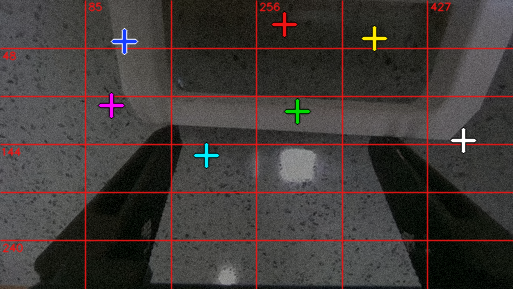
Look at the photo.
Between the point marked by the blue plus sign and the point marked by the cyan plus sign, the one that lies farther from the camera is the point marked by the cyan plus sign.
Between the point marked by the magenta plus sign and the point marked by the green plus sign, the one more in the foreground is the point marked by the green plus sign.
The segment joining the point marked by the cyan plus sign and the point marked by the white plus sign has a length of 146 millimetres.
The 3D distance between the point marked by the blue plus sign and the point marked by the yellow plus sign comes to 113 millimetres.
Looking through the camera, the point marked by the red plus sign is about 126 millimetres away.
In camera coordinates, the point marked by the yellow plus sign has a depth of 127 millimetres.
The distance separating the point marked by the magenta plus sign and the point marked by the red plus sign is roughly 102 millimetres.
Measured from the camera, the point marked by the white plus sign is 144 millimetres away.
